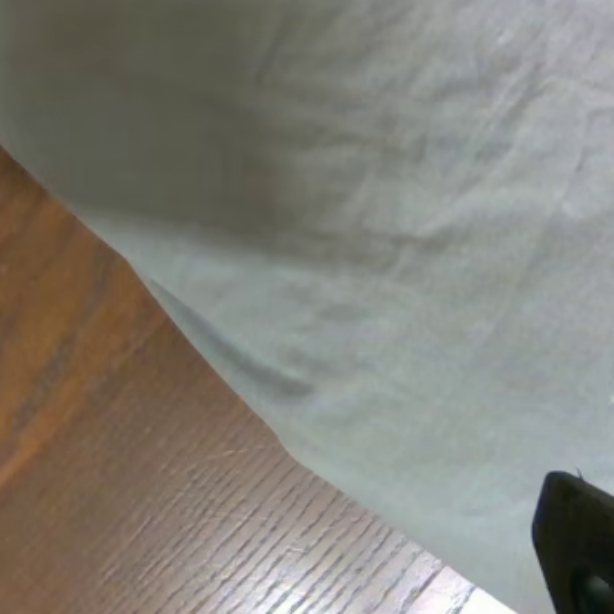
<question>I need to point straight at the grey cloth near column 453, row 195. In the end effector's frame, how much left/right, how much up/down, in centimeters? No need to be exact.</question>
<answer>7 to the right, 3 up</answer>
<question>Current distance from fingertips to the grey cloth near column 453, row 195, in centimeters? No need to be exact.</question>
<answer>13</answer>
